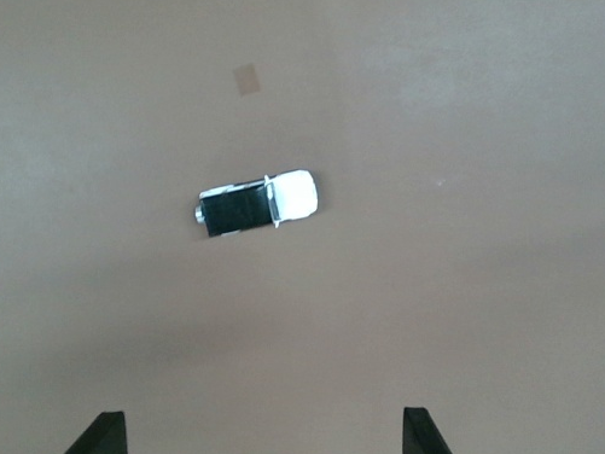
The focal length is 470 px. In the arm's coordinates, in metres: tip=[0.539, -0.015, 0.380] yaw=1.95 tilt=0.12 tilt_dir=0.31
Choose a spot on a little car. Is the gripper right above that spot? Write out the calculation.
Little car: pixel (281, 198)
Going straight down, the gripper lands at: (290, 228)
Offset right in the picture ≈ -0.009 m
Offset up in the picture ≈ 0.037 m
Picture right, in the arm's axes = (cos(yaw), sin(yaw)) = (cos(1.95), sin(1.95)) = (-0.370, 0.929)
Picture up, in the arm's axes = (-sin(yaw), cos(yaw)) = (-0.929, -0.370)
Move = offset right × picture right + offset up × picture up = -0.009 × (-0.370, 0.929) + 0.037 × (-0.929, -0.370) = (-0.031, -0.022) m
New position = tip + move = (0.539, -0.015) + (-0.031, -0.022) = (0.508, -0.037) m
Length of the move = √((-0.031)² + (-0.022)²) = 0.038 m
Lined up (within 0.02 m)? 0.038 ≥ 0.02, so no
